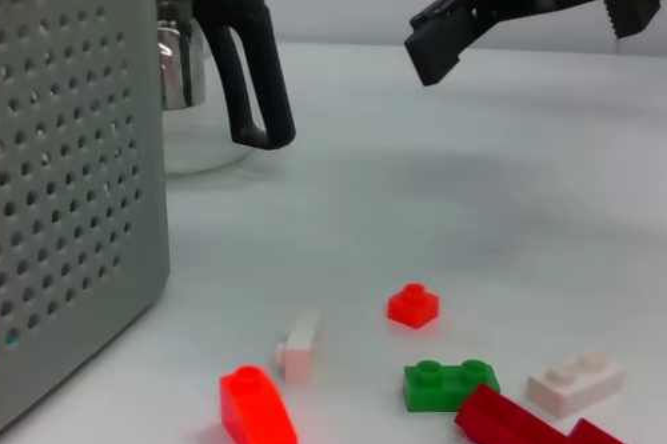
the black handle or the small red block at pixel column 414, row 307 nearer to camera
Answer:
The small red block
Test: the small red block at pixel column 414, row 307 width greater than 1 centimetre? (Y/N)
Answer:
Y
